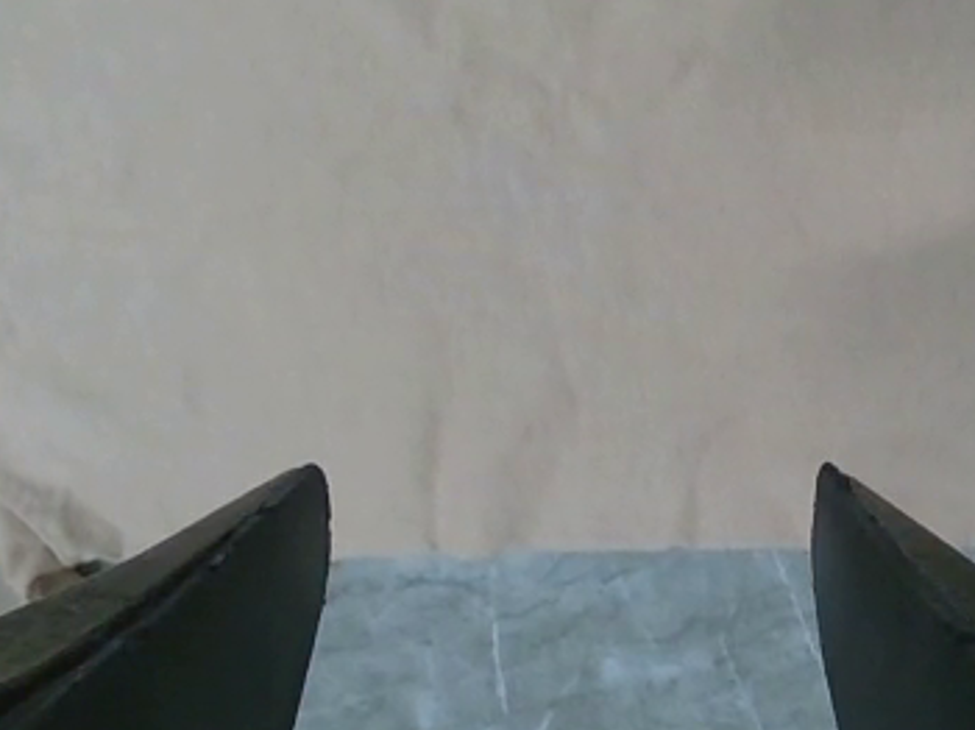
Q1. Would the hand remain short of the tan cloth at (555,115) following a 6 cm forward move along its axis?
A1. Yes

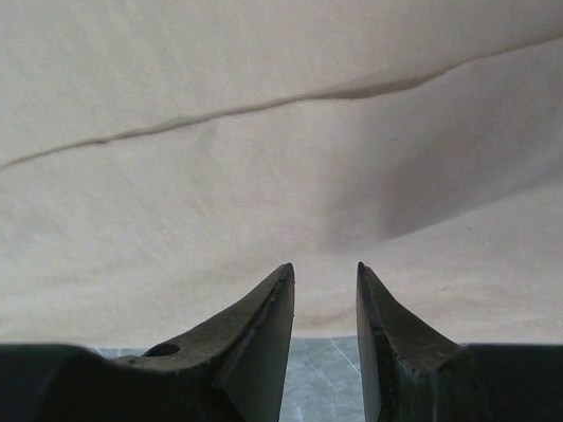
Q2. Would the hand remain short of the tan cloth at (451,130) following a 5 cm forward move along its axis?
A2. No

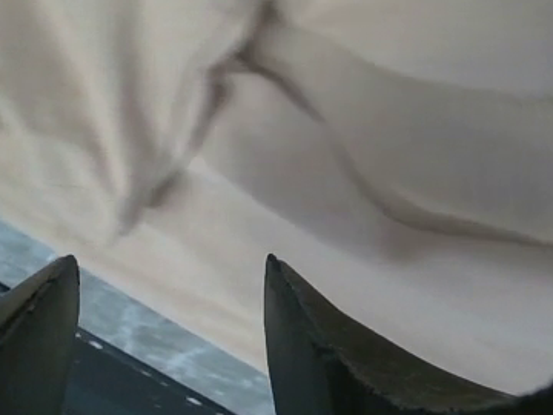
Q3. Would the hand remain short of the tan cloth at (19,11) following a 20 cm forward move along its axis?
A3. No

